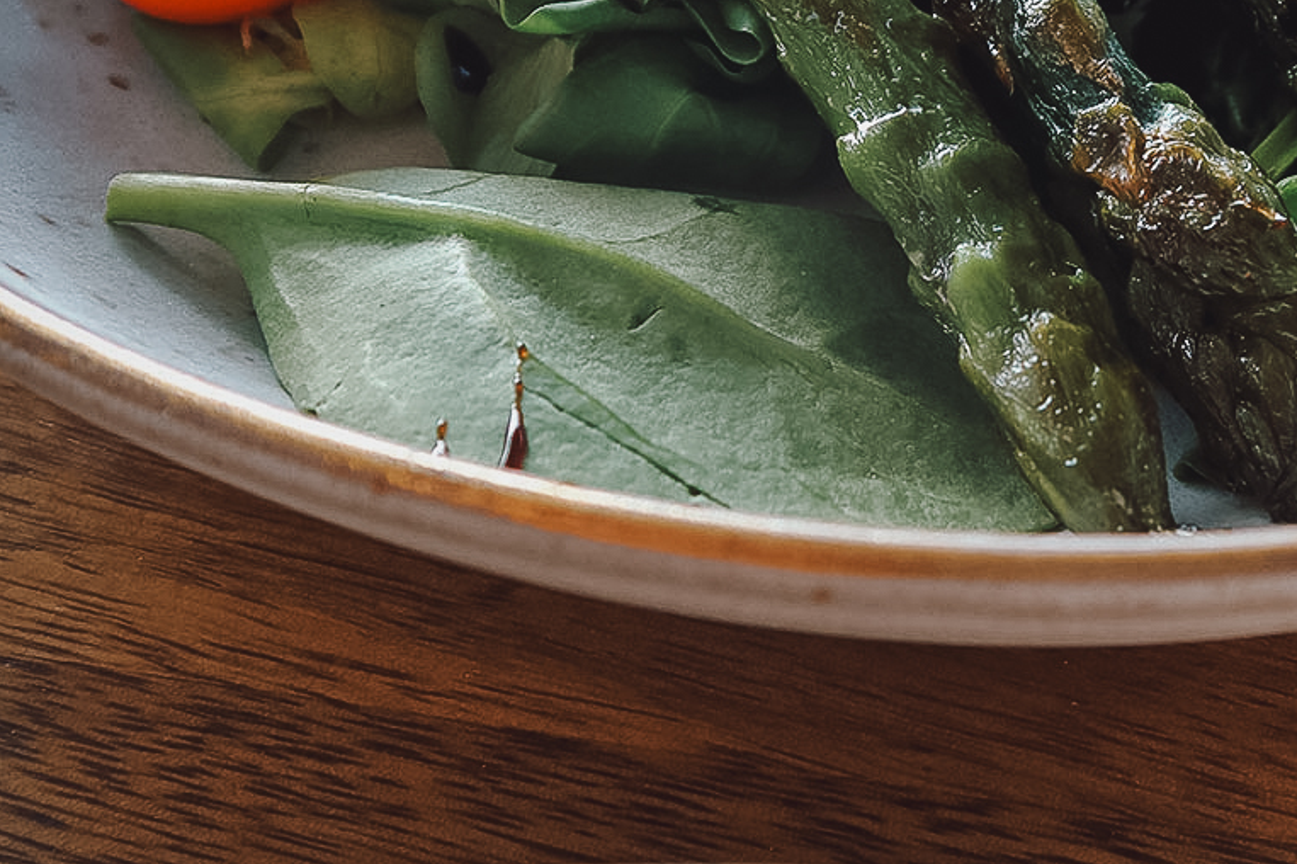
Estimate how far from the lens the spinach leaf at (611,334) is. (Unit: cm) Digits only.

19.7

